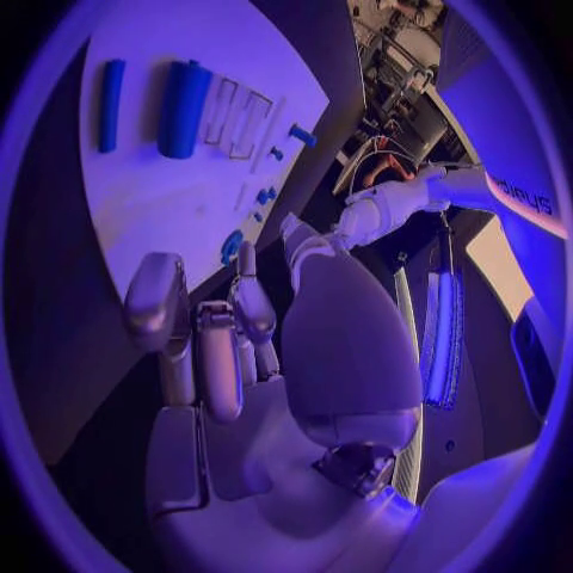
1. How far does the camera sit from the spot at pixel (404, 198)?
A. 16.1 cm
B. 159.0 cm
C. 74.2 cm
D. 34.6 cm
D
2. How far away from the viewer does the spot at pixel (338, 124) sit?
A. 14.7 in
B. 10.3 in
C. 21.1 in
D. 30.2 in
A
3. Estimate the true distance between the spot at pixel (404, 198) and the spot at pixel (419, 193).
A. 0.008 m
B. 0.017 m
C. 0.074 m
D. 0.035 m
C
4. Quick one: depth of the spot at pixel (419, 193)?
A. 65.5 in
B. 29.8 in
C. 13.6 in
C
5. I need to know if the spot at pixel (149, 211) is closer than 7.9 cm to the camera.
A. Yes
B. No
B
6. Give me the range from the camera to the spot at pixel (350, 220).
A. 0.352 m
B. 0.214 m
A
